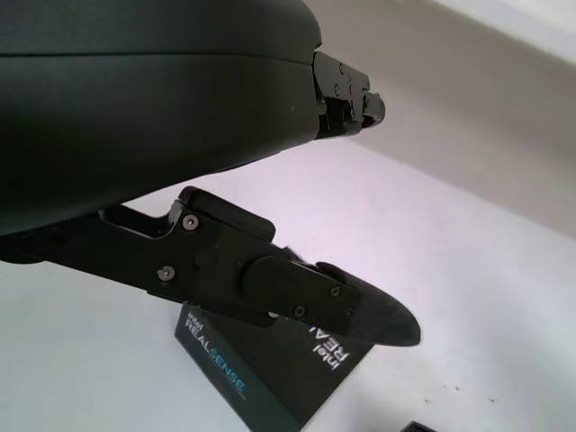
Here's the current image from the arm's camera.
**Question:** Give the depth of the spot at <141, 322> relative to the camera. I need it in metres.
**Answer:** 0.207

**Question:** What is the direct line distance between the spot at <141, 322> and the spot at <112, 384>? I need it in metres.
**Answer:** 0.034

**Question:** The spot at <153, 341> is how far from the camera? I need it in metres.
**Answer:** 0.204

